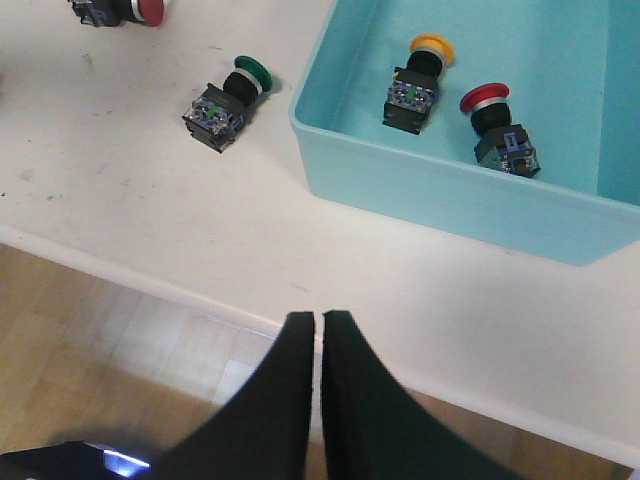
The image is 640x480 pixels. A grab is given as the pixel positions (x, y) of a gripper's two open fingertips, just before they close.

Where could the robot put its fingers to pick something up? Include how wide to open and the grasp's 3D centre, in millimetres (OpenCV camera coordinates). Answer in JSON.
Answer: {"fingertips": [[185, 106], [251, 144]], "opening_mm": 70, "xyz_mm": [-83, -86, 413]}

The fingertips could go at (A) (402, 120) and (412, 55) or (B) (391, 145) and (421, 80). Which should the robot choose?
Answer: B

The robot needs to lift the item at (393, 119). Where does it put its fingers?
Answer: [[374, 101], [439, 121]]

